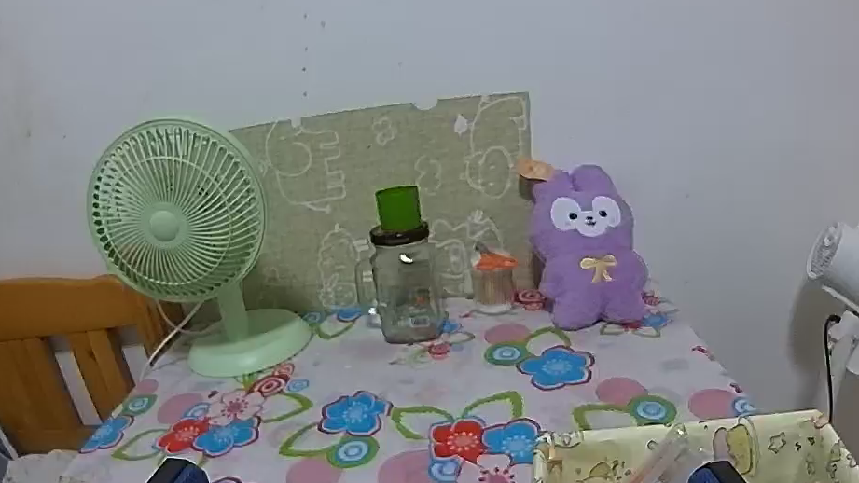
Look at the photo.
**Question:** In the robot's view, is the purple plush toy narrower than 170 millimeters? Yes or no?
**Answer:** yes

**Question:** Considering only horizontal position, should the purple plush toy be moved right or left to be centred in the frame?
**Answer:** left

